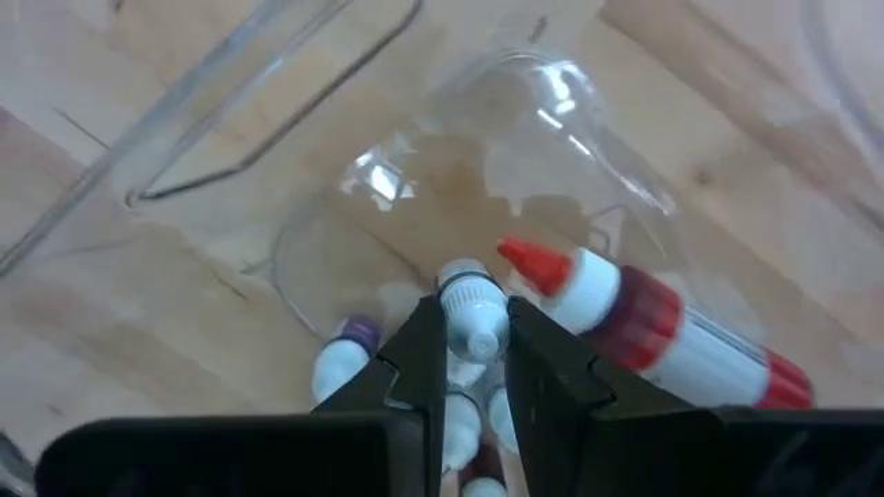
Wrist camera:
- the pointed red cap real-world length: 1.0in
- the pointed red cap width (real): 0.5in
- the red bottle at x=605, y=303 depth (from camera): 5.8in
